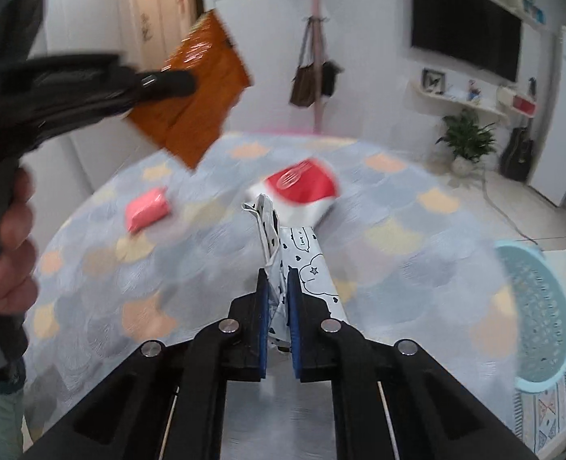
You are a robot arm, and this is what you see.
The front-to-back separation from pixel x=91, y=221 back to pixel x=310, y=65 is 899 millimetres.
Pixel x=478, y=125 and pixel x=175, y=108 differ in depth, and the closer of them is pixel x=175, y=108.
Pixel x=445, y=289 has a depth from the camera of 179 millimetres.
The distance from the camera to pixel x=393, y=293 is 185 millimetres.
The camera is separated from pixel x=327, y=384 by 140 millimetres.
